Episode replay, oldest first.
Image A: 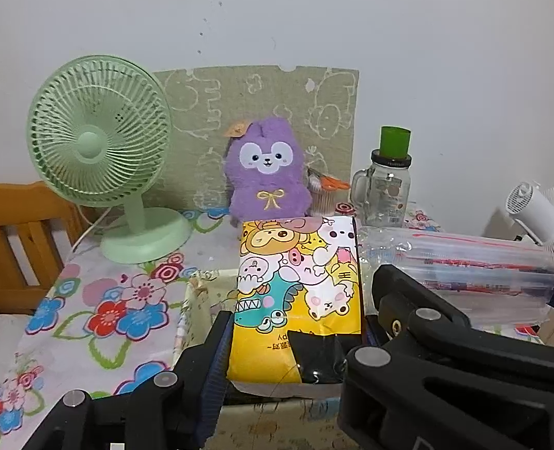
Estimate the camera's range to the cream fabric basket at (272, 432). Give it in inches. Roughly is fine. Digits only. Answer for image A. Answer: 7
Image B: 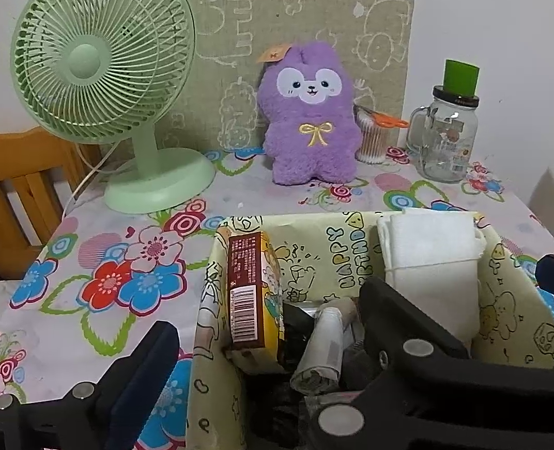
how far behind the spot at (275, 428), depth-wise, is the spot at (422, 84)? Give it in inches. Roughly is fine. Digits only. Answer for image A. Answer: 15
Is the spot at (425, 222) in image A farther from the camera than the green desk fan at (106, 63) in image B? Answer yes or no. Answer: yes
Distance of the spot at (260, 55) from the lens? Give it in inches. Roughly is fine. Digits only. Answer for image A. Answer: 21
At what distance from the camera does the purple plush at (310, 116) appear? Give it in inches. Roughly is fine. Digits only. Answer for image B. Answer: 16
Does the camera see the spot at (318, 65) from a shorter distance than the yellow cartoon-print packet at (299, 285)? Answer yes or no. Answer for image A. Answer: no
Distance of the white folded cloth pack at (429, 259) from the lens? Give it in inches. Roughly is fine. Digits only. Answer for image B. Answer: 7
